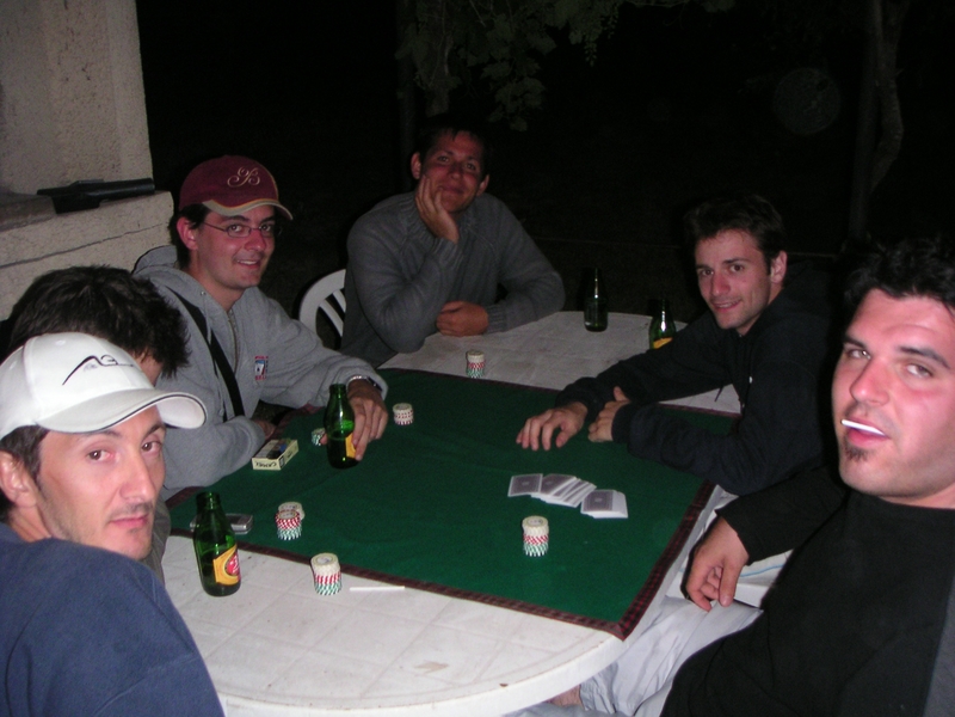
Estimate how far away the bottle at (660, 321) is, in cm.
244.6
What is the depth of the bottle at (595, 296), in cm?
271.0
